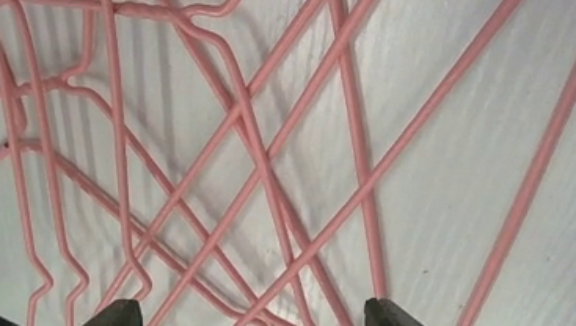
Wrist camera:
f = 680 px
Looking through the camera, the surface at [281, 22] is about 0.24 metres away.
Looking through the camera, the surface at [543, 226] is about 0.24 metres away.
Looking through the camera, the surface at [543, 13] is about 0.21 metres away.
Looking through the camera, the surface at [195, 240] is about 0.32 metres away.
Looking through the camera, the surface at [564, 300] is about 0.25 metres away.
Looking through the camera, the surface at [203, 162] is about 0.29 metres away.
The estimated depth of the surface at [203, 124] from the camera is 0.28 metres.
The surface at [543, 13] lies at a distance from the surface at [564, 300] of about 0.11 metres.
